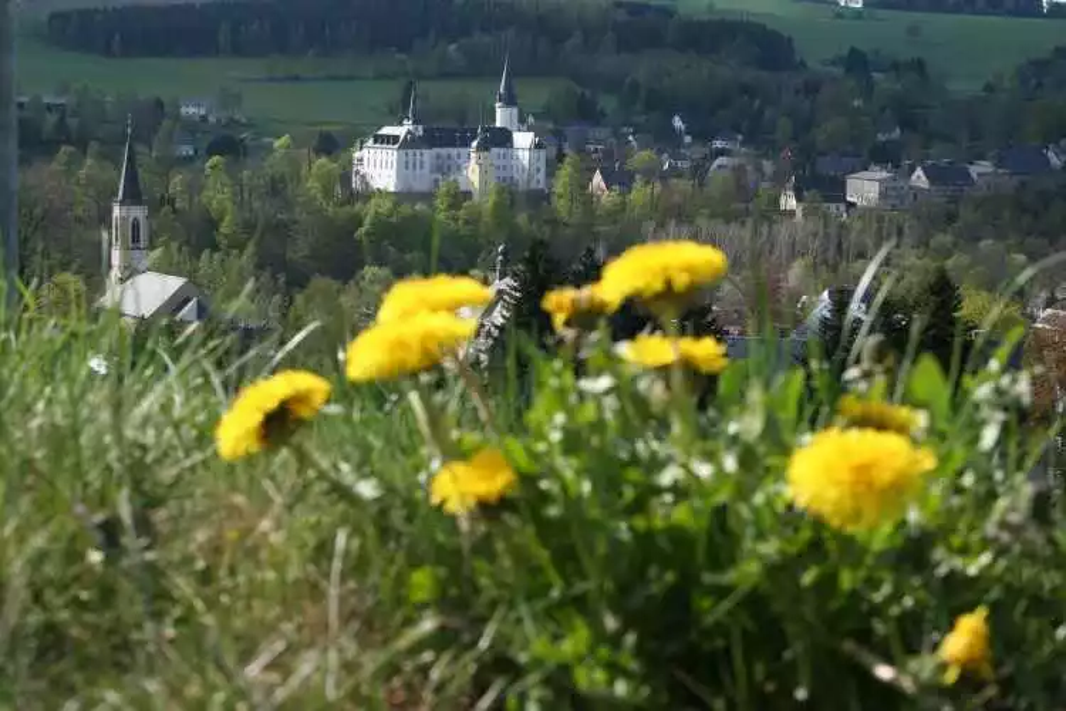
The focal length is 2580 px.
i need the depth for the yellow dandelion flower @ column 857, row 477 0.751 m.
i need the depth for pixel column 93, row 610 0.791 m.
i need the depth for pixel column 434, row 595 0.778 m.
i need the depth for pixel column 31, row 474 0.814 m.
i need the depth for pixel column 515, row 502 0.776 m.
